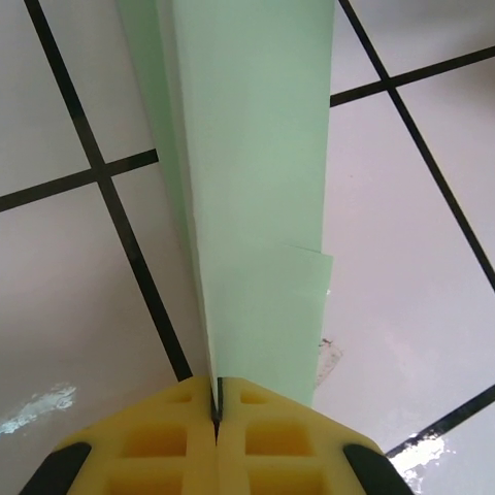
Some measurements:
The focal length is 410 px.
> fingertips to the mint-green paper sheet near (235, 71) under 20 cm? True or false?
True
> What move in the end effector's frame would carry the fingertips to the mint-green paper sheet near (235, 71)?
0.5 cm to the right, 6.6 cm up, 6.6 cm forward
